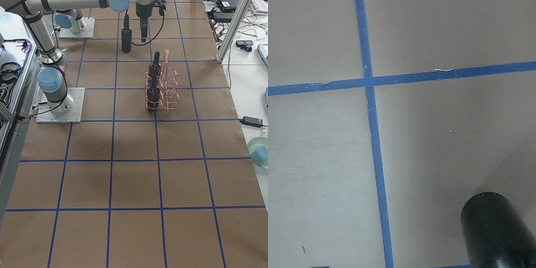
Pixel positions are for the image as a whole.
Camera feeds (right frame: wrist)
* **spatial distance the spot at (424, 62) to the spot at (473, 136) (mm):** 102
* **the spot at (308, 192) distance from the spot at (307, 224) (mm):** 41
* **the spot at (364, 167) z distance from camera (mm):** 456
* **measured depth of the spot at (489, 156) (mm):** 448
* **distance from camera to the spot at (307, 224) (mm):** 471
